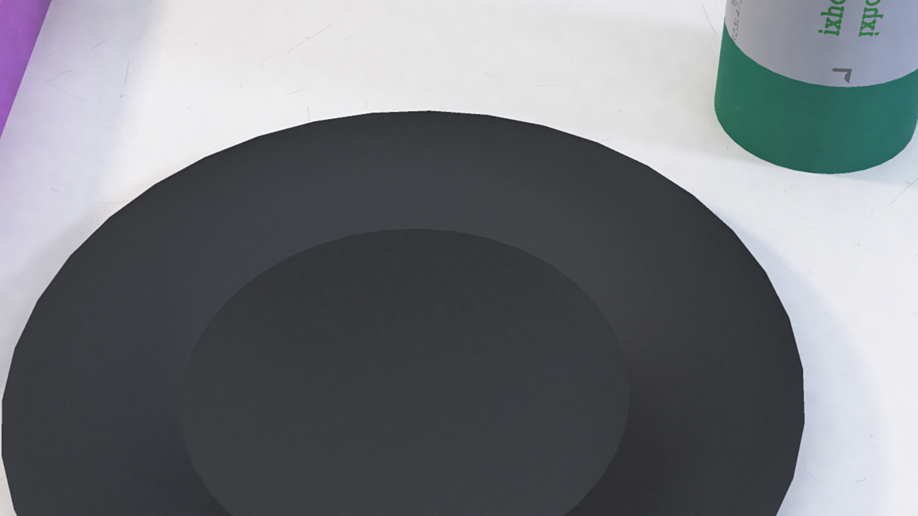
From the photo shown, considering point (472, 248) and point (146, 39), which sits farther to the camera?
point (146, 39)

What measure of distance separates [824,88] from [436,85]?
0.152m

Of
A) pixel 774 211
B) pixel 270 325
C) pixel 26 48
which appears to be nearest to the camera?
pixel 270 325

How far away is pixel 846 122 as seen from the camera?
526mm

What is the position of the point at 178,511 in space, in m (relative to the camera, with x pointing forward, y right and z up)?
(0.431, -0.081, -0.073)

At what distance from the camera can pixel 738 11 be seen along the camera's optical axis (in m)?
0.525

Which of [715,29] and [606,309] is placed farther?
[715,29]

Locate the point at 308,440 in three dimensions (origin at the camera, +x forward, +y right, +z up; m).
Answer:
(0.454, -0.046, -0.056)

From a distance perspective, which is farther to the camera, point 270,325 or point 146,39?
point 146,39

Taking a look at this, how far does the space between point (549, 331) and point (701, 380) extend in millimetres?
54

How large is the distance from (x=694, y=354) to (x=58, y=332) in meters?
0.202

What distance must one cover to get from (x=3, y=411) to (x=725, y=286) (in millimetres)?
230

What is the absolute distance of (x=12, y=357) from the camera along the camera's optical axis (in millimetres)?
466

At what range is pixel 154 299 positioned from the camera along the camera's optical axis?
490 millimetres

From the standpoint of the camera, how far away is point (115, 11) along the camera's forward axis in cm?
62.5

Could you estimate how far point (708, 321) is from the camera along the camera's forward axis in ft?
1.560

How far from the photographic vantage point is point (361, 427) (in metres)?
0.457

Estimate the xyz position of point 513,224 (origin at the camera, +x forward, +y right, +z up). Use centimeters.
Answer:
(51.7, 1.9, 1.2)

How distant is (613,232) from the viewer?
50.7 cm

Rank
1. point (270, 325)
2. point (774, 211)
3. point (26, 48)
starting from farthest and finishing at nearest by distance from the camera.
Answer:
point (26, 48) → point (774, 211) → point (270, 325)

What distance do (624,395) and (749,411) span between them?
0.130ft

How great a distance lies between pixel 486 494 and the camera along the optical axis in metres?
0.438

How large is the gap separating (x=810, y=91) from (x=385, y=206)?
154 millimetres
